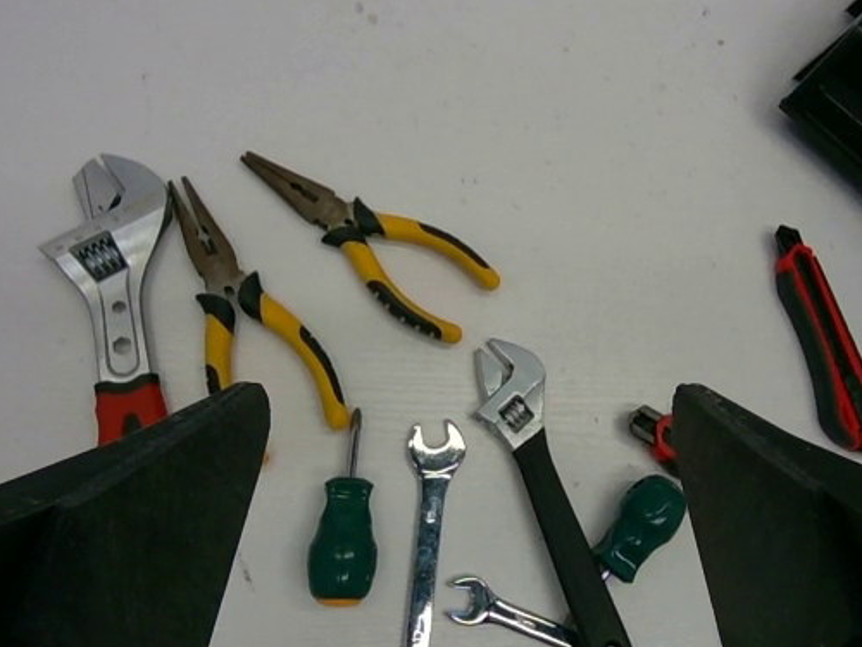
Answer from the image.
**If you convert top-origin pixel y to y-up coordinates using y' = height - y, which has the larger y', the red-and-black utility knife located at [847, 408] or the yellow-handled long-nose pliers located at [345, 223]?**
the yellow-handled long-nose pliers

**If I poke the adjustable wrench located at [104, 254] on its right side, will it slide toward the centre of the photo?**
no

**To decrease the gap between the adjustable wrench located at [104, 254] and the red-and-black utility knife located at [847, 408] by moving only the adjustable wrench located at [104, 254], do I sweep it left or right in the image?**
right

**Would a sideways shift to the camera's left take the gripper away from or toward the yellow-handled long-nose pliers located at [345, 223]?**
toward

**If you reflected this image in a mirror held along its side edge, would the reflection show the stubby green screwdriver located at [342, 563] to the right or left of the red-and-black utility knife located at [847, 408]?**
right

